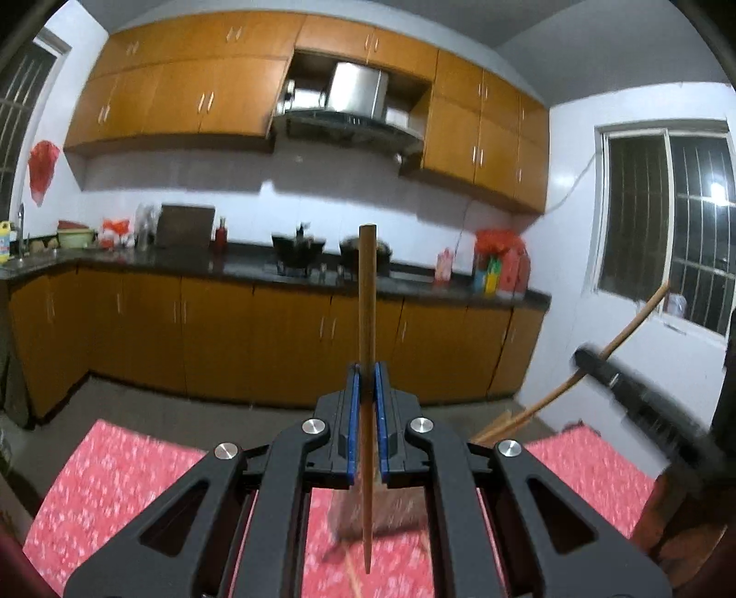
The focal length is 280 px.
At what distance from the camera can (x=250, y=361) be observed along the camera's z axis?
53.50 inches

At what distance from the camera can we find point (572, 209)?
1.600 metres

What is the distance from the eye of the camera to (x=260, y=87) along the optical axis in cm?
118.5

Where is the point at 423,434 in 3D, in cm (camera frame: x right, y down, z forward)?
(1.6, 4.0, 7.5)

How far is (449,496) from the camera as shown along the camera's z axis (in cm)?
5.2

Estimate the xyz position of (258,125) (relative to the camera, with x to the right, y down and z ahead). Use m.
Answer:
(-0.591, -0.938, 1.253)

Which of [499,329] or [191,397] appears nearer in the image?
[191,397]

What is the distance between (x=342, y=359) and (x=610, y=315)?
5.529 ft

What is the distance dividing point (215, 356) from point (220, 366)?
6.7 centimetres

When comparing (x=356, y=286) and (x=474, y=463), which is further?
(x=356, y=286)

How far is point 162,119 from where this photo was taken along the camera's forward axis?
3.508 ft

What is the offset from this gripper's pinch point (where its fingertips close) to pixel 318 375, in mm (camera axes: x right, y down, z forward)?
(-264, 376, 1346)

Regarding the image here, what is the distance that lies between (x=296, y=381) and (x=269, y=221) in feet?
3.376

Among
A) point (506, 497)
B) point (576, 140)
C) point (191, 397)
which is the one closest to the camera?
point (506, 497)

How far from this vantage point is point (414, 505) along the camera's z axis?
29.7 cm

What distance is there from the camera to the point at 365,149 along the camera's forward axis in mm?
1748

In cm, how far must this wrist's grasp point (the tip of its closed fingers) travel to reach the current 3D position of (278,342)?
133.4

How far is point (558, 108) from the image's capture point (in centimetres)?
156.3

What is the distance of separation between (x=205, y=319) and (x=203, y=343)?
138mm

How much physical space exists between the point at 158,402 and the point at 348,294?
4.143ft

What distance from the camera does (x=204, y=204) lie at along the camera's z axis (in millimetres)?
1600

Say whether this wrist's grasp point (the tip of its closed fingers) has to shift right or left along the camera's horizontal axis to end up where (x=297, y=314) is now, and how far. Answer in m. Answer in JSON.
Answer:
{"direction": "left", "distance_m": 0.341}

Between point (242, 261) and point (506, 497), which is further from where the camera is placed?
point (242, 261)

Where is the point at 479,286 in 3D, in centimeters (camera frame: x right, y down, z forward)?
(85.6, -9.4, 205.8)

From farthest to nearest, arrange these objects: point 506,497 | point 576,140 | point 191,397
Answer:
1. point 576,140
2. point 191,397
3. point 506,497

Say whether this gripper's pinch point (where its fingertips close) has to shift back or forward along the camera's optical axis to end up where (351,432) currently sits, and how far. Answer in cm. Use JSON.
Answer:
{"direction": "back", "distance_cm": 5.0}

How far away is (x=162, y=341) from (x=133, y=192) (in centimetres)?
117.5
